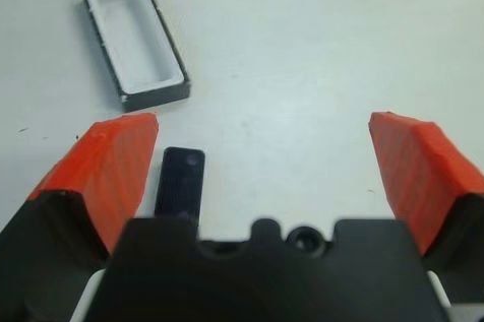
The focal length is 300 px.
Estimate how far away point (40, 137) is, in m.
0.196
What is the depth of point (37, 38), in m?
0.218
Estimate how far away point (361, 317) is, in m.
0.046
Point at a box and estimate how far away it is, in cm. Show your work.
Location: (132, 39)
Edges: (103, 49), (166, 26)
Apparent size = √((166 - 103)² + (49 - 26)²) = 67 px
Actual size ≈ 4.8 cm
Distance = focal length × actual size / apparent size = 300 × 4.8 / 67 = 21.5 cm
